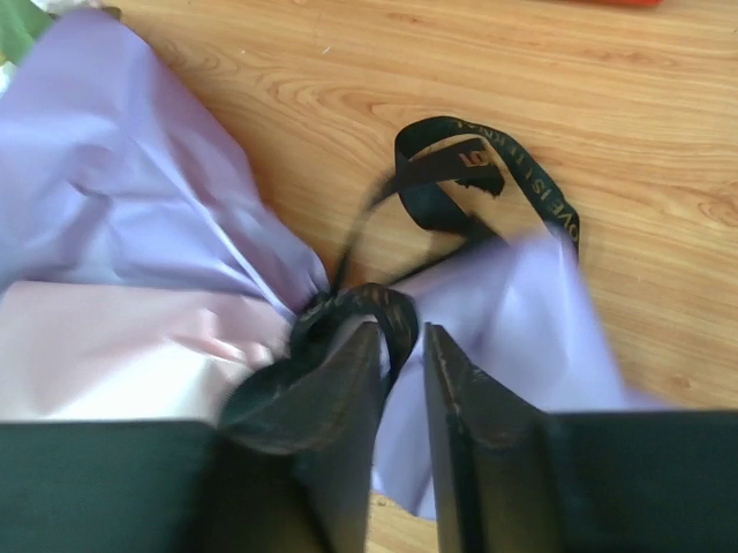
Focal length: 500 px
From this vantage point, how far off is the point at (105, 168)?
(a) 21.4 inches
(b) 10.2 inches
b
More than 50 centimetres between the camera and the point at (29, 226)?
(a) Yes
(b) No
b
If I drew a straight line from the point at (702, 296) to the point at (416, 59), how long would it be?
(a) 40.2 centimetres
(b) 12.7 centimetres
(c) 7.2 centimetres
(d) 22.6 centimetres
d
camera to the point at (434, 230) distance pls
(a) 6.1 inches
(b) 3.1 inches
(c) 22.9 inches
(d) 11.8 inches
d
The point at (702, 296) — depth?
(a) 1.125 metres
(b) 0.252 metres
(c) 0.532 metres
b
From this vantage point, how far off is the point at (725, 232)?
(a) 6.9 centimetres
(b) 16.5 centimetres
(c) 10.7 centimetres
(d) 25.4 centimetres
d
